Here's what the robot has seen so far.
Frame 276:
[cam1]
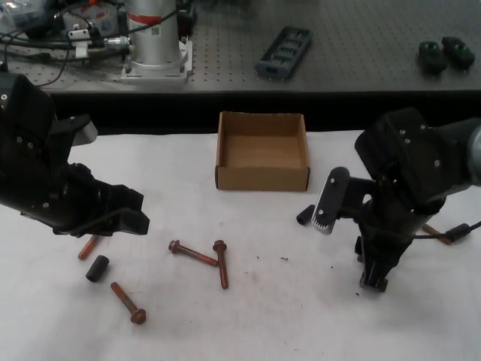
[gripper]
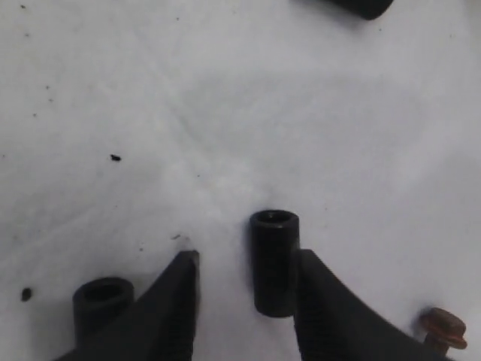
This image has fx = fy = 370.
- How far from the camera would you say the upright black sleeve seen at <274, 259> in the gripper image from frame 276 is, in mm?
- roughly 128 mm
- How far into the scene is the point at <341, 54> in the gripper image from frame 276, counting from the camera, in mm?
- roughly 133 mm
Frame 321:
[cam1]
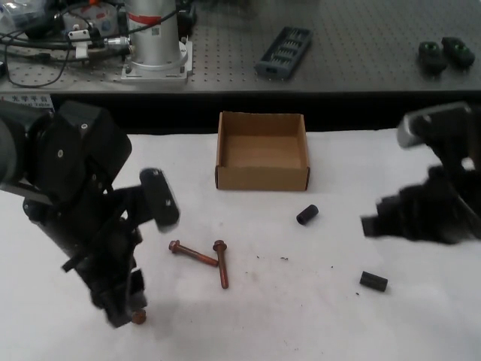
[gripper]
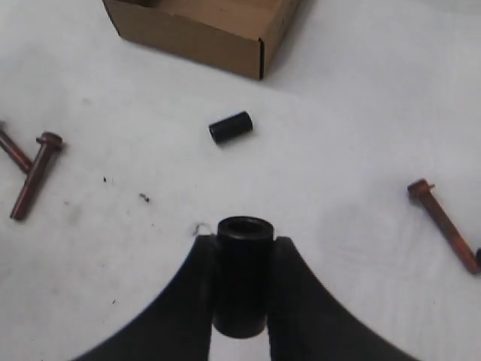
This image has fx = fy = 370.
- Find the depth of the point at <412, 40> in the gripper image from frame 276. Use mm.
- roughly 143 mm
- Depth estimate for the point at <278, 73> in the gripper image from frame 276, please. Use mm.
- roughly 127 mm
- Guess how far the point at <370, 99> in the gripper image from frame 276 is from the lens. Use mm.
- roughly 142 mm
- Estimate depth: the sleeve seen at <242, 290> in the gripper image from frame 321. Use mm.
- roughly 105 mm
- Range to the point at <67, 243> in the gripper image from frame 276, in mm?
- roughly 114 mm
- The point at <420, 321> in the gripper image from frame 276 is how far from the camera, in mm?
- roughly 177 mm
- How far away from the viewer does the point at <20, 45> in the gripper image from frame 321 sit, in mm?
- roughly 359 mm
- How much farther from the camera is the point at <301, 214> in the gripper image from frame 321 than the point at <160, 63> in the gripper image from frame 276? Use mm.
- 167 mm
